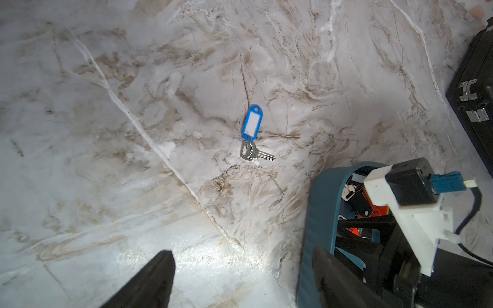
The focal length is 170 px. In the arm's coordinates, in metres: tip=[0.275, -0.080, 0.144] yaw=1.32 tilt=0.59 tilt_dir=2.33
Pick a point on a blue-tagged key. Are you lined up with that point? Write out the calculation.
Blue-tagged key: at (254, 116)
Spot straight below the gripper: (209, 205)
Offset right in the image ~ 0.058 m
Offset up in the image ~ 0.109 m
Image right, in the arm's axes = (cos(yaw), sin(yaw)) = (cos(1.32), sin(1.32)) = (0.248, 0.969)
Image up, in the arm's axes = (-sin(yaw), cos(yaw)) = (-0.969, 0.248)
Move = offset right * image right + offset up * image up = 0.058 * (0.248, 0.969) + 0.109 * (-0.969, 0.248) = (-0.091, 0.083) m
Target = tip + move = (0.275, -0.080) + (-0.091, 0.083) = (0.184, 0.003) m
Distance to move = sqrt((-0.091)**2 + 0.083**2) = 0.123 m
Lined up (within 0.02 m)? 0.123 >= 0.02, so no
